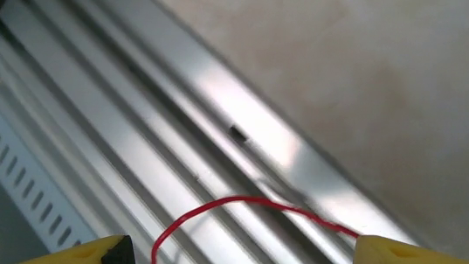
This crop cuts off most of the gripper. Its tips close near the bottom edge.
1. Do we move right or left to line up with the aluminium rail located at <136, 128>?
The aluminium rail located at <136, 128>? left.
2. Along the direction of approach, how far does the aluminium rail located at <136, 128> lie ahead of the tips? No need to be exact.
Looks like 11 cm.
